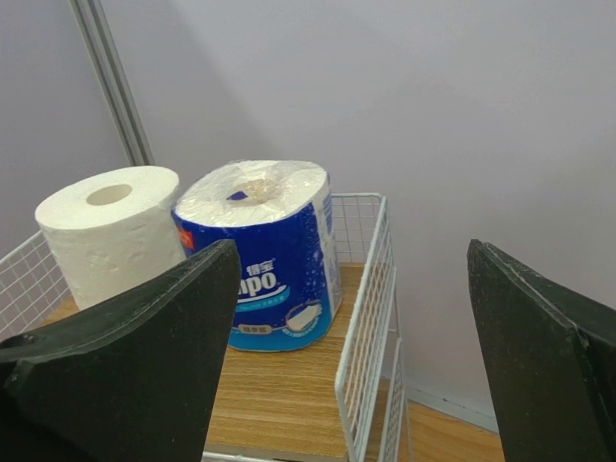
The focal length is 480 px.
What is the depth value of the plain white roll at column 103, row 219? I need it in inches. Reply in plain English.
Looking through the camera, the plain white roll at column 103, row 219 is about 13.8 inches away.
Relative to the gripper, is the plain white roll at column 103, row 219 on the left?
yep
